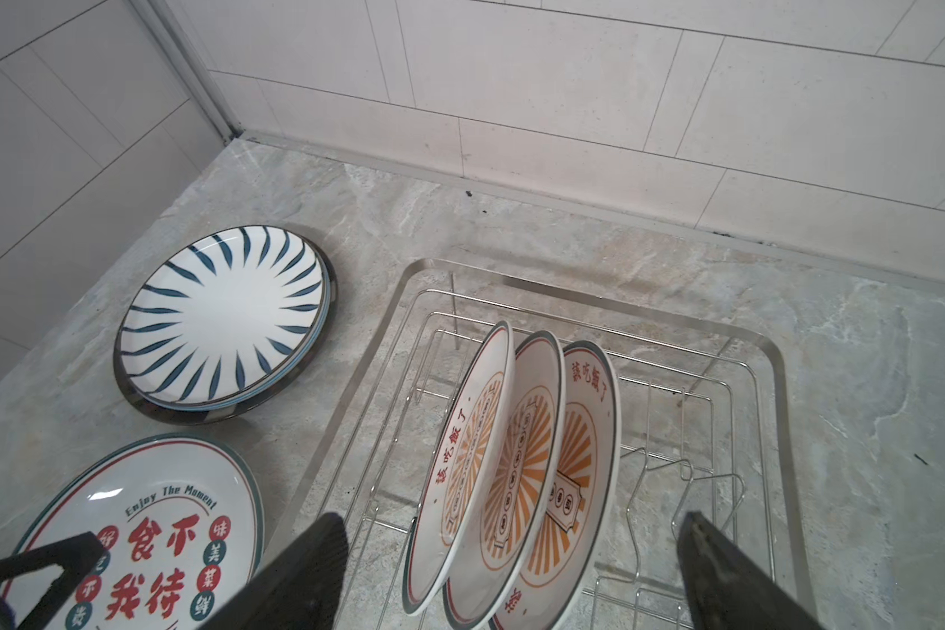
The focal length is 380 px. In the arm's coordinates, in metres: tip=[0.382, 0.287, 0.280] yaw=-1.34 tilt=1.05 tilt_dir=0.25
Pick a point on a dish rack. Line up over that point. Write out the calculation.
Dish rack: at (707, 439)
Spot straight below the gripper: (514, 568)
Gap right in the picture ~ 0.186 m
Gap up in the picture ~ 0.100 m
Picture right, in the arm's axes = (cos(yaw), sin(yaw)) = (cos(-1.34), sin(-1.34)) = (0.229, -0.973)
Picture up, in the arm's axes = (-sin(yaw), cos(yaw)) = (0.973, 0.229)
Move = gap right * picture right + gap up * picture up = 0.186 * (0.229, -0.973) + 0.100 * (0.973, 0.229) = (0.140, -0.158) m
Target = tip + move = (0.382, 0.287) + (0.140, -0.158) = (0.522, 0.129) m
Length of the move = sqrt(0.140**2 + (-0.158)**2) = 0.211 m
Lined up before the move (within 0.02 m)? 0.211 >= 0.02, so no
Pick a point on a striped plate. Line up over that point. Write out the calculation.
Striped plate: at (230, 310)
Spot straight below the gripper: (514, 568)
Gap right in the picture ~ -0.302 m
Gap up in the picture ~ 0.214 m
Picture right, in the arm's axes = (cos(yaw), sin(yaw)) = (cos(-1.34), sin(-1.34)) = (0.229, -0.973)
Picture up, in the arm's axes = (-sin(yaw), cos(yaw)) = (0.973, 0.229)
Move = gap right * picture right + gap up * picture up = -0.302 * (0.229, -0.973) + 0.214 * (0.973, 0.229) = (0.139, 0.343) m
Target = tip + move = (0.382, 0.287) + (0.139, 0.343) = (0.521, 0.630) m
Length of the move = sqrt(0.139**2 + 0.343**2) = 0.370 m
Lined up before the move (within 0.02 m)? 0.370 >= 0.02, so no
